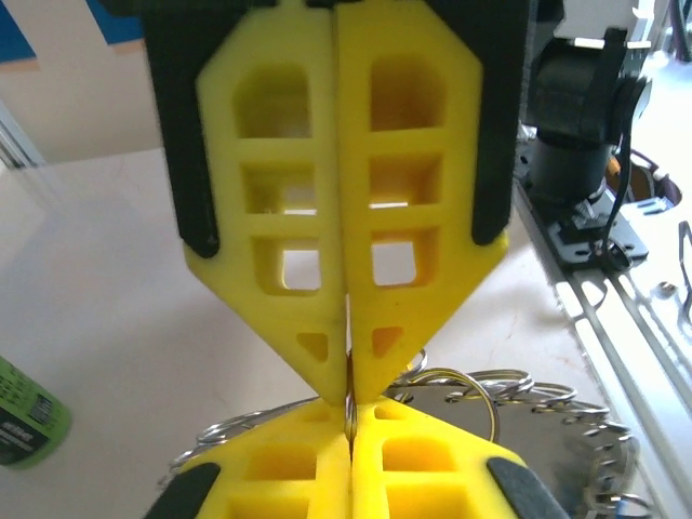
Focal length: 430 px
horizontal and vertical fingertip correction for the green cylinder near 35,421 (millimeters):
left: 211, then down: 147
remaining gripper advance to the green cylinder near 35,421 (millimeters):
135
